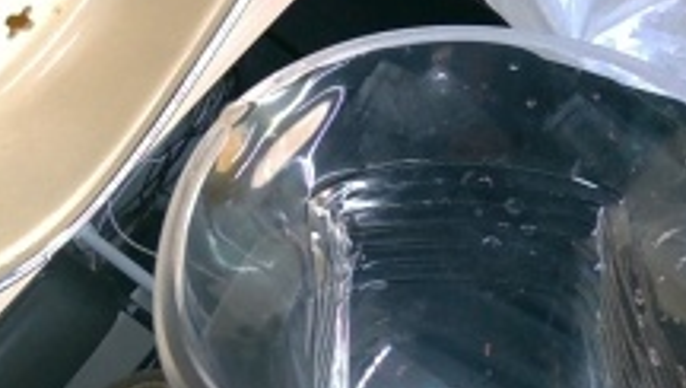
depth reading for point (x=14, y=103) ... 154 millimetres.
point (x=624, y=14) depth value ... 200 millimetres.
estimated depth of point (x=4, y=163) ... 151 millimetres.
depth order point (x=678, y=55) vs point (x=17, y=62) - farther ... Point (x=678, y=55).
